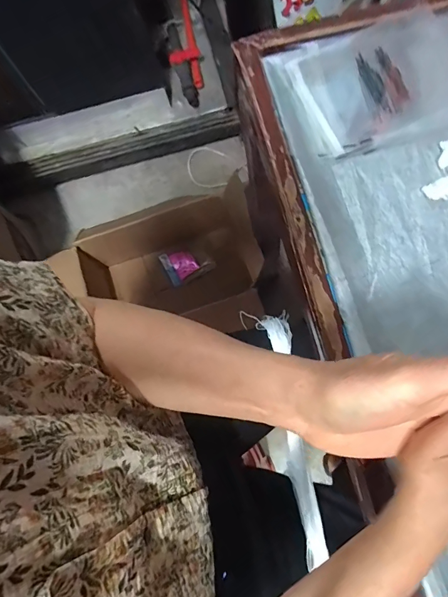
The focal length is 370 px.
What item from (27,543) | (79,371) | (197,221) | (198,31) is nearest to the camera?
(27,543)

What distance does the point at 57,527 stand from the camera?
0.209 meters

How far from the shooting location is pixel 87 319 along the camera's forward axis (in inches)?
12.24

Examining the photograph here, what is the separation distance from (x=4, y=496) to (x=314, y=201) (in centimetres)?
34.2

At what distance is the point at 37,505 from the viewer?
0.681ft

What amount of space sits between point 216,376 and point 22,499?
0.434ft

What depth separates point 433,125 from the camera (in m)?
0.399

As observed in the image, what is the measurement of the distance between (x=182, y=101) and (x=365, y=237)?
968 millimetres

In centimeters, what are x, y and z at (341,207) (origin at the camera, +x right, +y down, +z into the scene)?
(12.4, -9.4, 38.1)

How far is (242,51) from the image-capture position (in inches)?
16.88

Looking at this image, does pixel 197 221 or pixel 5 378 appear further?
pixel 197 221

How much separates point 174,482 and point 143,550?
6.2 cm

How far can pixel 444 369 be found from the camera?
0.185 metres

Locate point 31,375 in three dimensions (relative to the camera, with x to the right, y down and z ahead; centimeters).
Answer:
(-12.0, 5.0, 23.9)

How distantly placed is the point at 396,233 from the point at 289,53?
241 mm

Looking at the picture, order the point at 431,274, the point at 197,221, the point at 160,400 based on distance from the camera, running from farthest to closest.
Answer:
the point at 197,221 > the point at 431,274 > the point at 160,400

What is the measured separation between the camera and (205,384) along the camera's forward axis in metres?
0.271

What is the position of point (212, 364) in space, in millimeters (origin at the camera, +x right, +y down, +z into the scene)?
(-7, 49, 270)

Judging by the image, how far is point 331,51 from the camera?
0.428 m

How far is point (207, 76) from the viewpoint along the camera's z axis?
4.305 ft

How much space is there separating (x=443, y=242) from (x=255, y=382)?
264 mm

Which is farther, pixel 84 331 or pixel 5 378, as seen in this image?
pixel 84 331

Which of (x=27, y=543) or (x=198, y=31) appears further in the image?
(x=198, y=31)
